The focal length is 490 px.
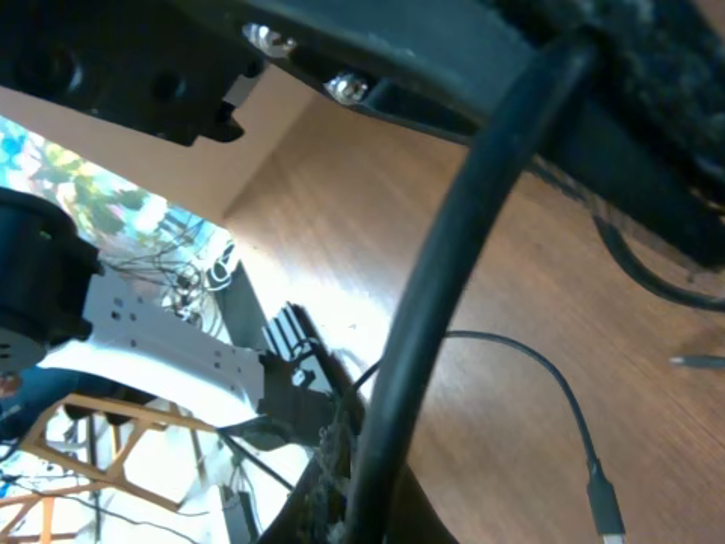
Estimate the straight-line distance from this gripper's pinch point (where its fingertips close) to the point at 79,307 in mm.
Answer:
289

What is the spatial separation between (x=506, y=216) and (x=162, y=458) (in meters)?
2.135

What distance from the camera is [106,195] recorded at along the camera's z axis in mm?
2304

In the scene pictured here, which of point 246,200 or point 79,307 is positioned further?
point 246,200

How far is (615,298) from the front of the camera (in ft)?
1.437

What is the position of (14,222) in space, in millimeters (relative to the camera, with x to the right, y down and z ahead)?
(-206, -29, 288)

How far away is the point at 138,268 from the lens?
260.8 cm

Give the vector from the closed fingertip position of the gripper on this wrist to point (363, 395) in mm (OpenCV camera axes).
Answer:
(1, 111, 486)

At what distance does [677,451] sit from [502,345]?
0.171 metres

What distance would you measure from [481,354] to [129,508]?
2281mm

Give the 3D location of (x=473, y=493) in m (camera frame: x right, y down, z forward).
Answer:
(0.104, 0.207, 0.457)

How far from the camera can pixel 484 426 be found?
47.4cm

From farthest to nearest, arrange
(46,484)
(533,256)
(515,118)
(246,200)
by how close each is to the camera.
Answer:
(46,484) → (246,200) → (533,256) → (515,118)

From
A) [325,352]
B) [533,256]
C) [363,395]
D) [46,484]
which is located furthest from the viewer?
[46,484]

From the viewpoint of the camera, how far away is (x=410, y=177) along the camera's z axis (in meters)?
0.669

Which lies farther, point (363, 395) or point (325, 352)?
point (325, 352)

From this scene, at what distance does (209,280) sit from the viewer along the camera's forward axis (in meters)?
2.554

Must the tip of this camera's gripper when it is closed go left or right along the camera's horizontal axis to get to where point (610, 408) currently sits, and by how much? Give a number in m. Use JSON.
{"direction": "right", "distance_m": 0.208}

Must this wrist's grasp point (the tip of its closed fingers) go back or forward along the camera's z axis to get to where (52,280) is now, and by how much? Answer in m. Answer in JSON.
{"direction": "forward", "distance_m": 0.201}

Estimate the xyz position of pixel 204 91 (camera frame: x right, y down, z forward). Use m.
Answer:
(-0.035, -0.040, 0.109)

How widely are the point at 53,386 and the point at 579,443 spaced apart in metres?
1.431

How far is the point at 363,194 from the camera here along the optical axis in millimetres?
721

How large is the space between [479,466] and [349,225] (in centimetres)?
37.9

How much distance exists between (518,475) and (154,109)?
1.435 feet

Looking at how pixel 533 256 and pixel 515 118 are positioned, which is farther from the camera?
pixel 533 256

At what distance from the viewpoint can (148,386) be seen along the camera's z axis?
0.384 metres

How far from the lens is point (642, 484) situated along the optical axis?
374 mm
